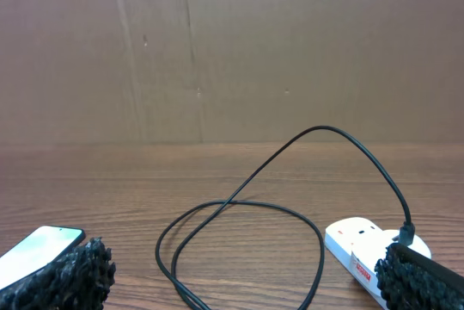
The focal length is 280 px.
Laterally, the white adapter lies away from the gripper tips by 11 centimetres to the right.
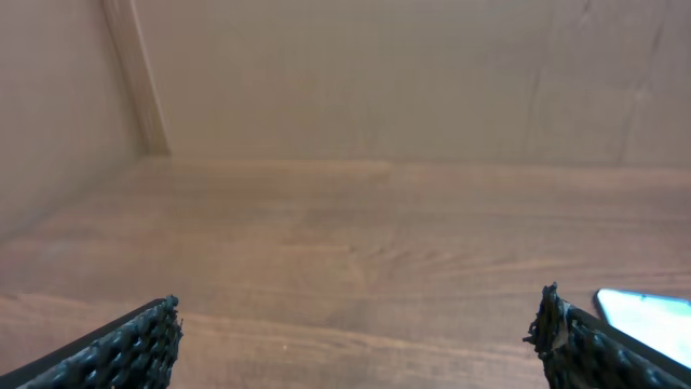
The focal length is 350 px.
Laterally, the phone lies away from the gripper tips by 26 centimetres to the right.
